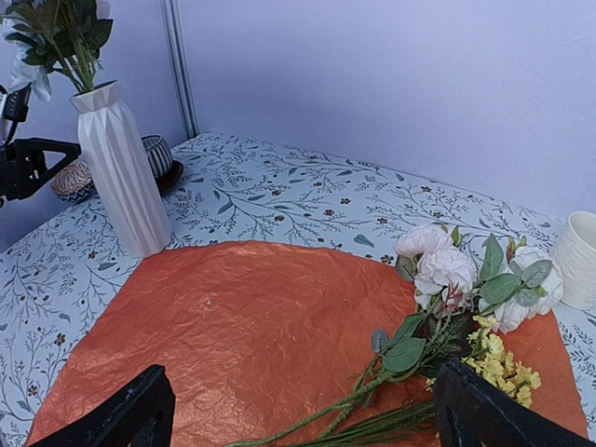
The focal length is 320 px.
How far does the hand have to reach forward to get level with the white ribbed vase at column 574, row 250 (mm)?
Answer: approx. 159 mm
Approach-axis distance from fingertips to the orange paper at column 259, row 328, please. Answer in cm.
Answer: approx. 16.0 cm
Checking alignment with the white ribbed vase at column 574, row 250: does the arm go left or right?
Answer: right
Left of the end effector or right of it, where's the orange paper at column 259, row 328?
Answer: left
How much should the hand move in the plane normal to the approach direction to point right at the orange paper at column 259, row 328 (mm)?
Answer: left by 39 mm, down by 130 mm
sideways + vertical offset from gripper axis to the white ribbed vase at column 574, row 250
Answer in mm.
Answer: right by 307 mm, down by 53 mm
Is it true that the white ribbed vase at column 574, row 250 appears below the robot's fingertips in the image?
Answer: no
